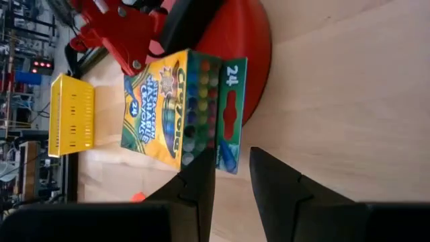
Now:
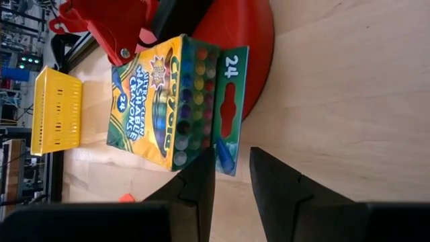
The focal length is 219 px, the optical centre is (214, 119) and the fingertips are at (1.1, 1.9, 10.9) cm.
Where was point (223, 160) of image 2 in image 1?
[226, 160]
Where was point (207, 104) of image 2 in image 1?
[211, 110]
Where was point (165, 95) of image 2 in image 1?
[173, 102]
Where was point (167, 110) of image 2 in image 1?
[175, 116]
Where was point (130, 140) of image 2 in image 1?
[142, 142]
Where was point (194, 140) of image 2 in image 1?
[200, 143]
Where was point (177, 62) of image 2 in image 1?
[183, 73]
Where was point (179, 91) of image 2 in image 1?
[185, 99]
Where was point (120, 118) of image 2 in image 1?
[133, 123]
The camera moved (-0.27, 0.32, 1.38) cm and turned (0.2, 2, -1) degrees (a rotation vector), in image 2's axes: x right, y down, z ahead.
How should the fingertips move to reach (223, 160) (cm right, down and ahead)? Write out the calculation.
Match in image 1: (226, 160)
Lens distortion: small
Without the rotation = (226, 160) rotated by (-0.2, -2, 1) degrees = (218, 161)
Shift in x = 218 - 223 = -5 px, too small to triangulate
Depth: about 12.3 cm
Right of the camera = (x - centre x) * depth / focal length = (223 - 214) * 12.3 / 219 = 0.5 cm
Down from the camera = (y - centre y) * depth / focal length = (160 - 119) * 12.3 / 219 = 2.3 cm
Offset = (right, down, depth) - fingertips = (0.5, 2.3, 12.3) - (1.1, 1.9, 10.9) = (-0.6, 0.4, 1.4) cm
Between the fingers? maybe
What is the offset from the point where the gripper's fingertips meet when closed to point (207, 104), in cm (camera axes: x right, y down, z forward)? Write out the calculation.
Match in image 1: (211, 110)
Lens distortion: small
Without the rotation = (211, 110) rotated by (-0.2, -2, 1) degrees = (203, 111)
Shift in y = 111 - 104 = 7 px, too small to triangulate
Depth: about 12.4 cm
Right of the camera = (x - centre x) * depth / focal length = (207 - 214) * 12.4 / 219 = -0.4 cm
Down from the camera = (y - centre y) * depth / focal length = (104 - 119) * 12.4 / 219 = -0.8 cm
Offset = (right, down, depth) - fingertips = (-0.4, -0.8, 12.4) - (1.1, 1.9, 10.9) = (-1.5, -2.7, 1.5) cm
Between the fingers? no
